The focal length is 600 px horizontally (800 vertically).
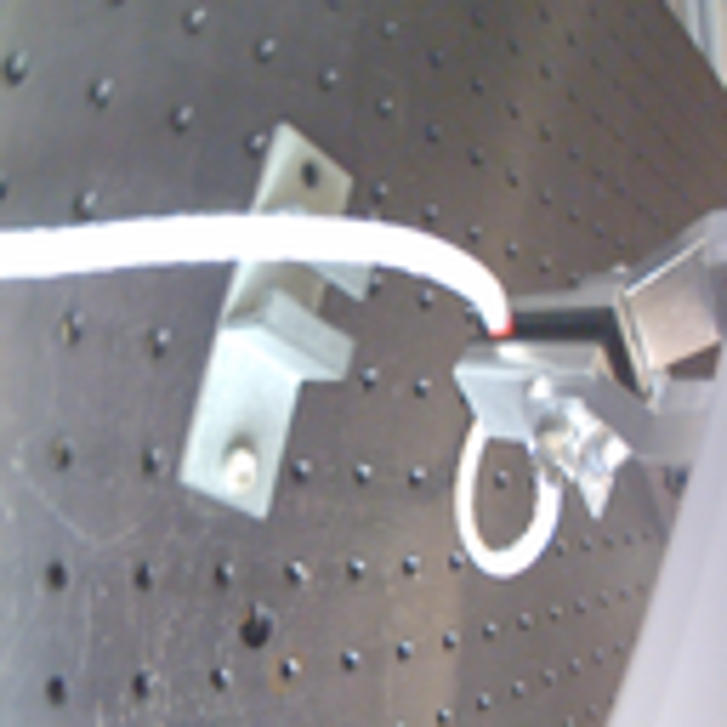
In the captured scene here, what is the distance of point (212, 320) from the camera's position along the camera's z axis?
17.1 cm

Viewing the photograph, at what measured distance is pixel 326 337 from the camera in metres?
0.16

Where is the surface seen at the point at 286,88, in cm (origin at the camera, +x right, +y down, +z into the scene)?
(-2.4, -6.8, 18.7)

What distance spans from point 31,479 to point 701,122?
47.2 centimetres

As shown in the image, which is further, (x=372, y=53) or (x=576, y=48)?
(x=576, y=48)

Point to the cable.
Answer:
[173, 252]

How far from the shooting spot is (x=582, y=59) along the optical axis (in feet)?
0.98

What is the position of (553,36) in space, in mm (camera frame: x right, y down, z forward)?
(99, -127, 282)

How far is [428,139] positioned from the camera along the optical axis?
0.23m

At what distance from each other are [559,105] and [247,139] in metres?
0.17

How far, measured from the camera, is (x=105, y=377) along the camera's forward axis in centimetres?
15.1

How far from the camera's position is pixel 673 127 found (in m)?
0.37

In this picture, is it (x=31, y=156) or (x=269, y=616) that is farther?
(x=269, y=616)

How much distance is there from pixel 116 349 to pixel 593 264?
0.24 m

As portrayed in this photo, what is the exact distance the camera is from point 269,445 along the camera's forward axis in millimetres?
179

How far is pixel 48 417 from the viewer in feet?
0.47

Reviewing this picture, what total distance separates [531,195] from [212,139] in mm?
154

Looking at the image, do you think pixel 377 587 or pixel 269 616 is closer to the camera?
pixel 269 616
